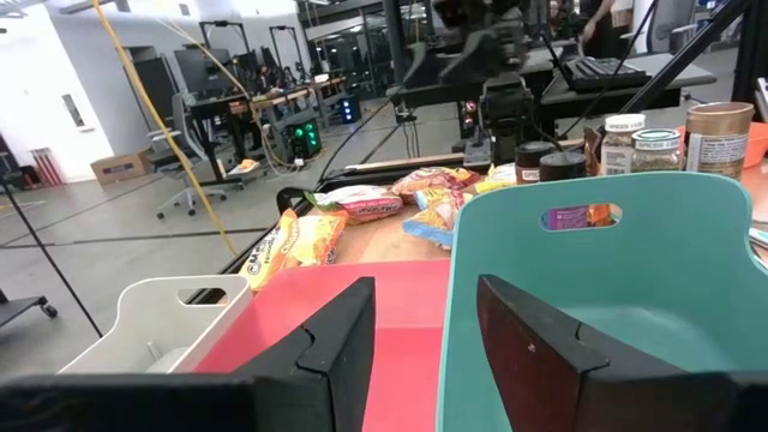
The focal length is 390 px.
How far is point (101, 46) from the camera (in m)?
5.295
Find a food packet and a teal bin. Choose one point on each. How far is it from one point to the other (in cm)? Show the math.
Food packet: at (300, 244), depth ≈ 48.9 cm
Teal bin: at (657, 276), depth ≈ 30.2 cm
Offset across the image ≈ 32.0 cm
Depth offset = 48.9 - 30.2 = 18.7 cm
Total distance = sqrt(offset across the image^2 + depth offset^2) = sqrt(32.0^2 + 18.7^2) = 37.1 cm
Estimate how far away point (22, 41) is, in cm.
487.5
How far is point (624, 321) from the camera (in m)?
0.312
